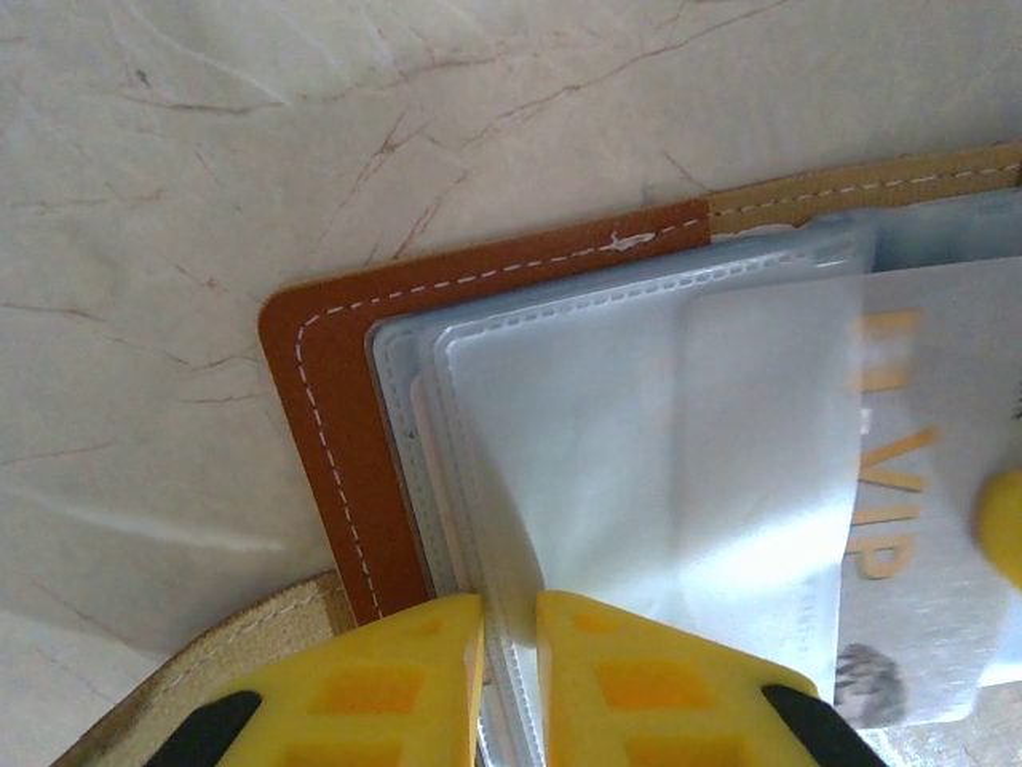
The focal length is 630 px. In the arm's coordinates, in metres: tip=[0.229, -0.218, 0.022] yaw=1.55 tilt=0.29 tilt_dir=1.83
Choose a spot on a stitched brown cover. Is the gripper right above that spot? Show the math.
Stitched brown cover: at (328, 432)
Where the gripper would land: (507, 623)
Gap right in the picture ~ -0.023 m
Gap up in the picture ~ 0.034 m
Picture right, in the arm's axes = (cos(yaw), sin(yaw)) = (cos(1.55), sin(1.55)) = (0.021, 1.000)
Picture up, in the arm's axes = (-sin(yaw), cos(yaw)) = (-1.000, 0.021)
Move = gap right * picture right + gap up * picture up = -0.023 * (0.021, 1.000) + 0.034 * (-1.000, 0.021) = (-0.034, -0.022) m
Goal = tip + move = (0.229, -0.218) + (-0.034, -0.022) = (0.195, -0.240) m
Distance to move = sqrt((-0.034)**2 + (-0.022)**2) = 0.040 m
Lined up (within 0.02 m)? 0.040 >= 0.02, so no
